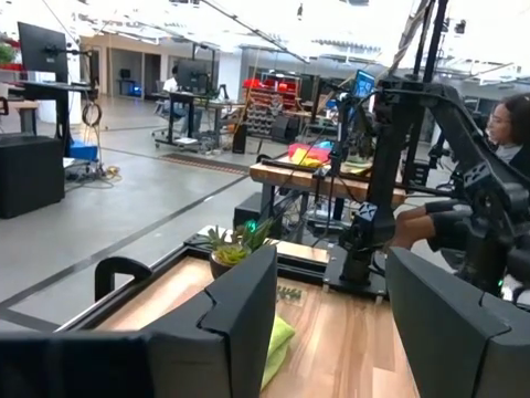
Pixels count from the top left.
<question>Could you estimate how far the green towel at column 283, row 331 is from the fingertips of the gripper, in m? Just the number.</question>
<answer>0.439</answer>
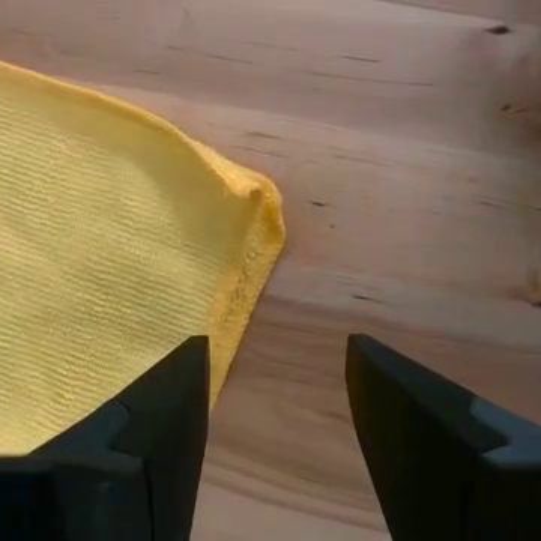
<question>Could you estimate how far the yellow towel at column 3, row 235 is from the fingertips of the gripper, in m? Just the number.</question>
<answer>0.111</answer>
